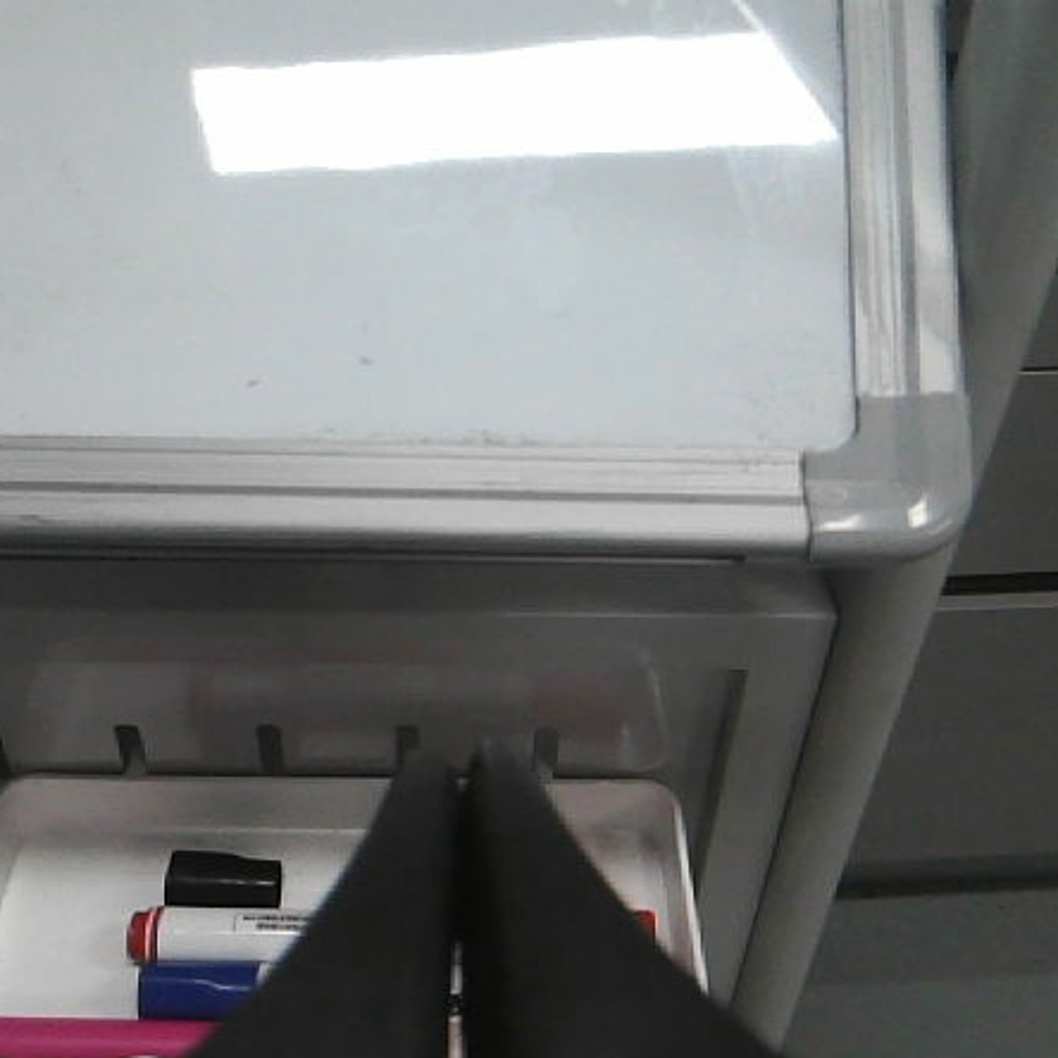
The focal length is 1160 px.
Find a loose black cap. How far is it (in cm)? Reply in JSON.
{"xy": [225, 875], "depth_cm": 33.6}
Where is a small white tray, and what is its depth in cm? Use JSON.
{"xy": [60, 830], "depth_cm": 35.3}
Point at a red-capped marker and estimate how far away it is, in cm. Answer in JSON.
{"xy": [215, 935], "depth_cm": 31.8}
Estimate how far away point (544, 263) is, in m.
0.236
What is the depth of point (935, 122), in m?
0.233
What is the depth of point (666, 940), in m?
0.329
